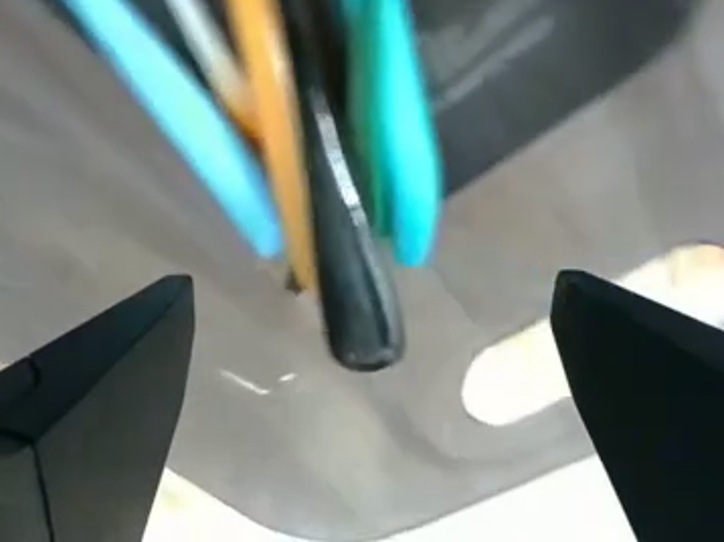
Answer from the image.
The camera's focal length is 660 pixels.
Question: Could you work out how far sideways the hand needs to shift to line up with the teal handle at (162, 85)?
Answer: left by 1.8in

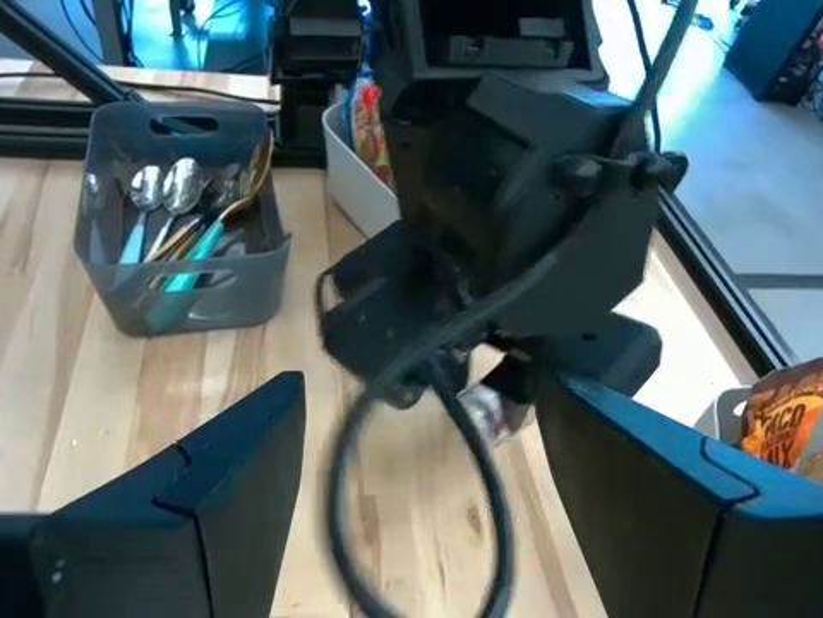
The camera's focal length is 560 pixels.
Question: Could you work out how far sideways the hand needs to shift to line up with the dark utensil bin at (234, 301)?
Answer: left by 4.5in

